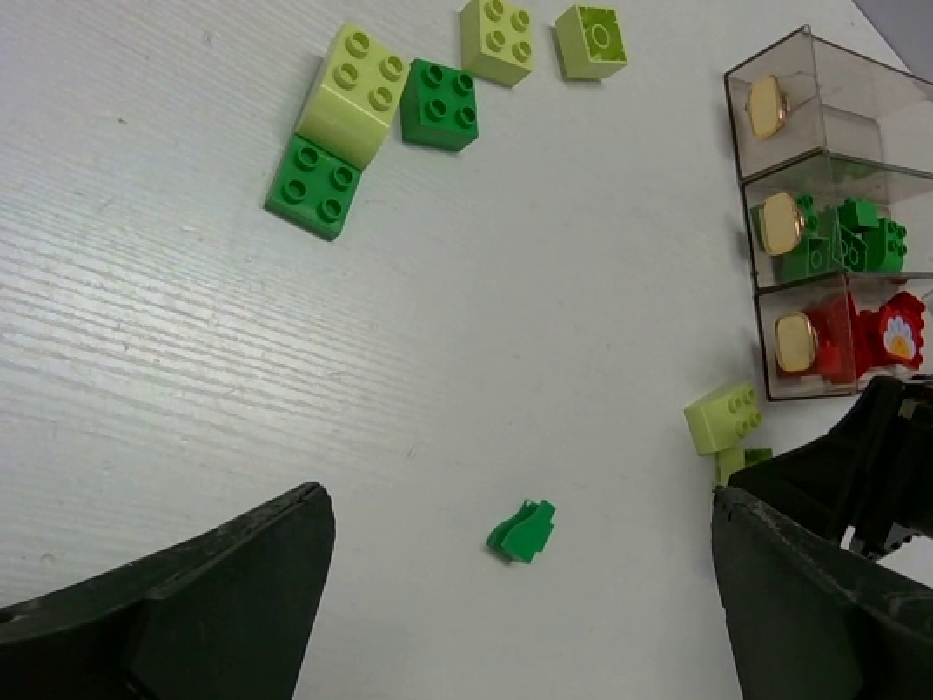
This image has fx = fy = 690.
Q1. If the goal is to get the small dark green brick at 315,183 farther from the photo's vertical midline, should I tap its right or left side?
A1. right

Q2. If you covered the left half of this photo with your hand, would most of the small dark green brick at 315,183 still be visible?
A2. no

